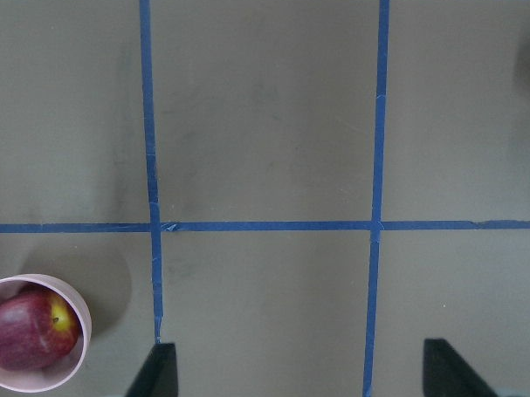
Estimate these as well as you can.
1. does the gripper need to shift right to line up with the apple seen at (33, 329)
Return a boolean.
False
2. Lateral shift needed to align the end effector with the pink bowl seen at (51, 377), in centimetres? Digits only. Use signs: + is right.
-23.0
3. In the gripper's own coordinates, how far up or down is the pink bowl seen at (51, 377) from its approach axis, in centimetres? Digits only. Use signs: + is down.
14.0
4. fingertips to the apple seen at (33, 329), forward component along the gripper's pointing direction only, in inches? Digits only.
8.1
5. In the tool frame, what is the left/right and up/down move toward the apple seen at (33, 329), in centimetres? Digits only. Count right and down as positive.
[-23.1, 8.1]
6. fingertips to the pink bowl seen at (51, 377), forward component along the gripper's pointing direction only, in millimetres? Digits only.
228
